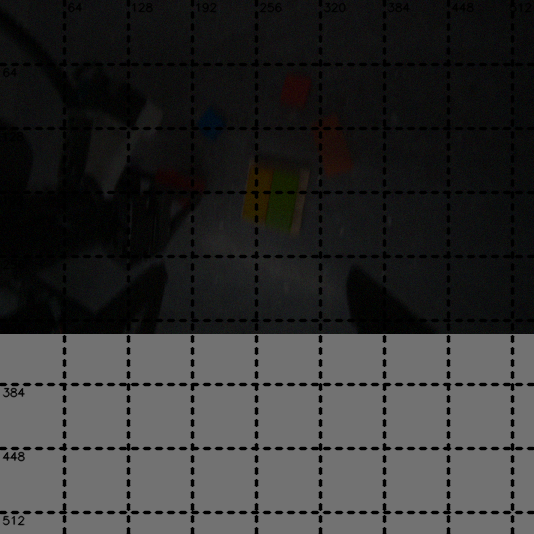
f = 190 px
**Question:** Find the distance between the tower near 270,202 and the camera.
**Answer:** 8.4 inches or so.

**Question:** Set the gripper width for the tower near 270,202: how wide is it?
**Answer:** 2.8 inches wide.

